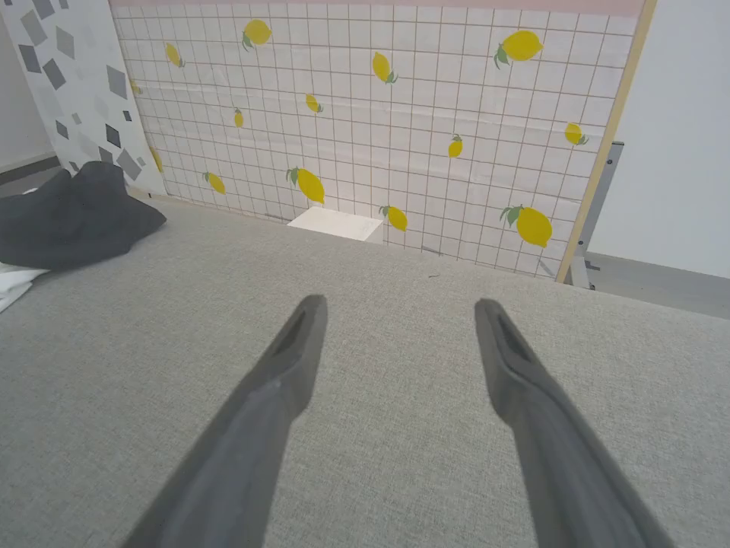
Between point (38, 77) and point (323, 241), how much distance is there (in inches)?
54.36

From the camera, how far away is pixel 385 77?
2.529ft

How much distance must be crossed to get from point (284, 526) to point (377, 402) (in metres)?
0.091

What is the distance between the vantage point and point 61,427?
0.818ft

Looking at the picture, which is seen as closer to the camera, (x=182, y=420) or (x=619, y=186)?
(x=182, y=420)

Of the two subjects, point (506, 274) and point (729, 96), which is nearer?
point (506, 274)

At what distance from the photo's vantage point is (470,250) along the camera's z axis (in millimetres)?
885

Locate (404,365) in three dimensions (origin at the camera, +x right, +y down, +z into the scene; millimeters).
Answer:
(30, 70, 284)

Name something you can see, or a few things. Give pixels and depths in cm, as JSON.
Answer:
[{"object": "garment", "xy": [14, 228], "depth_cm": 34.5}]

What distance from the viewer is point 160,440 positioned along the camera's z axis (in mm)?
241

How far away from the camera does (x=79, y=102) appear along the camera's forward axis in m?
1.185

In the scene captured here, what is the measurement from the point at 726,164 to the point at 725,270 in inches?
10.31

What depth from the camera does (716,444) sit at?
0.744 ft

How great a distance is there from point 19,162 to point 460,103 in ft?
6.255

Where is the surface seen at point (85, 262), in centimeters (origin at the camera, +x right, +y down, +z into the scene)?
(-27.7, -1.2, 38.1)

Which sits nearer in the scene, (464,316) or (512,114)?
(464,316)

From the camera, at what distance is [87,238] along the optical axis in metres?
0.382

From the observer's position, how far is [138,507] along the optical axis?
21.0 cm
